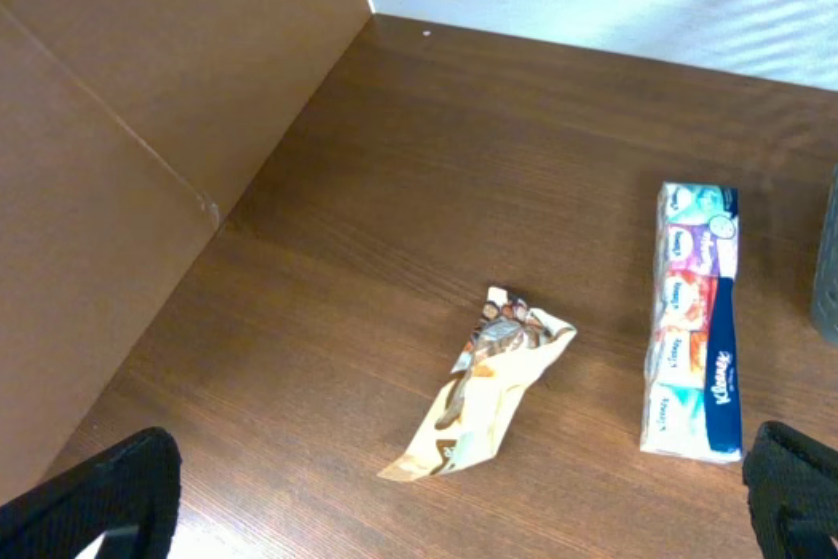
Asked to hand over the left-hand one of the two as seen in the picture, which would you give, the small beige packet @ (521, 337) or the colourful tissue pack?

the small beige packet

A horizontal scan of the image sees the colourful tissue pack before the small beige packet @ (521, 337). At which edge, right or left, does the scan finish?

left

